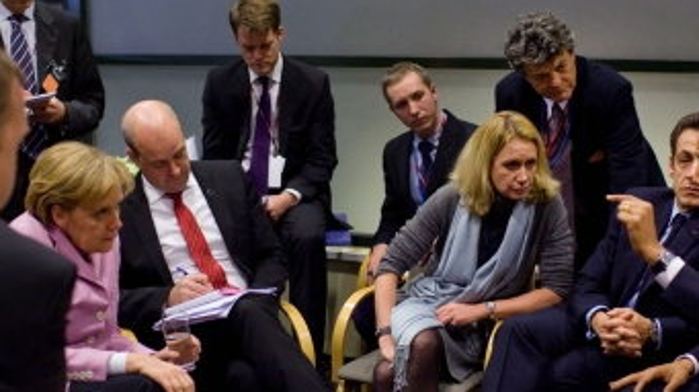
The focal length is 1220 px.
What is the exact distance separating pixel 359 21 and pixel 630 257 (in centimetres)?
219

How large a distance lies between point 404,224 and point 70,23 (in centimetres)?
153

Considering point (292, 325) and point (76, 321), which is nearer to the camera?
point (76, 321)

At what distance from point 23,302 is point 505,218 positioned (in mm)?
2655

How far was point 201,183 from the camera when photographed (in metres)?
4.20

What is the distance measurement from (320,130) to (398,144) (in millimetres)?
388

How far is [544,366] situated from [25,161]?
221 cm

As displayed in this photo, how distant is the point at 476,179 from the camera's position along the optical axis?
4066 millimetres

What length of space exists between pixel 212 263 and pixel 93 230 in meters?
0.91

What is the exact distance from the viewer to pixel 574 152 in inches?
172

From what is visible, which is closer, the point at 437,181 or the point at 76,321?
the point at 76,321

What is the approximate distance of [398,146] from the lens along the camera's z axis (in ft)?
15.8

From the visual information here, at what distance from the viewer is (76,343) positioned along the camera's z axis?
132 inches

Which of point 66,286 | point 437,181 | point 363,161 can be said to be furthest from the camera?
point 363,161

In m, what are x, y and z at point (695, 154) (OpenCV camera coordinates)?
(0.95, -0.11, 3.34)

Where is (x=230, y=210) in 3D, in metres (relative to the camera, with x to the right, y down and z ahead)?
(-0.41, 0.05, 4.21)

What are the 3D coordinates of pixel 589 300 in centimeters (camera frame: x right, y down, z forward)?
(75, 33, 378)

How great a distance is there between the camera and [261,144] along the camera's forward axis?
5.00 meters

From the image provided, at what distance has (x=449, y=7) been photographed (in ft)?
17.4

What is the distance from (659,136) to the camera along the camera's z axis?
4.90 metres

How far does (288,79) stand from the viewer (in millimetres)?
5007

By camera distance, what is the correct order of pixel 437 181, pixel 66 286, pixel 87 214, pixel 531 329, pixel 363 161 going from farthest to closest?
pixel 363 161
pixel 437 181
pixel 531 329
pixel 87 214
pixel 66 286
